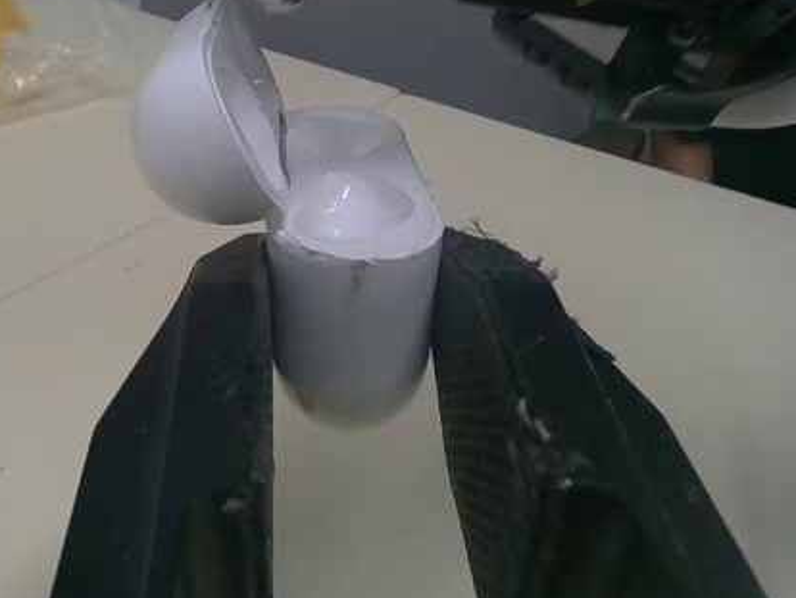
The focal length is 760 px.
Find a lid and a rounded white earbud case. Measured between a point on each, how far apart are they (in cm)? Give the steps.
Lid: at (208, 112), depth ≈ 8.0 cm
Rounded white earbud case: at (333, 179), depth ≈ 8.5 cm
Offset across the image ≈ 1.5 cm
Depth offset = 8.5 − 8.0 = 0.5 cm
Straight-line distance = √(offset across the image² + depth offset²) = √(1.5² + 0.5²) = 1.6 cm
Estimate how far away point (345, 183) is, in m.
0.084
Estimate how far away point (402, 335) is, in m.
0.085
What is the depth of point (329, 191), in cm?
8.4
